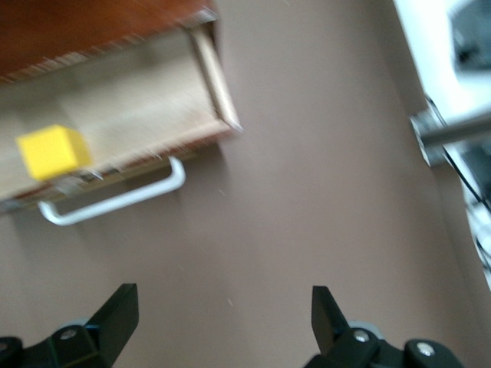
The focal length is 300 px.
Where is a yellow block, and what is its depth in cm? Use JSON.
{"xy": [54, 151], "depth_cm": 32.4}
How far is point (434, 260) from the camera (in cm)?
53.8
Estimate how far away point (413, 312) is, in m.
0.53
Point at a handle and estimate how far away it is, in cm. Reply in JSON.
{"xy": [174, 182], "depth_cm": 36.5}
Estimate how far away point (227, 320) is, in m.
0.51
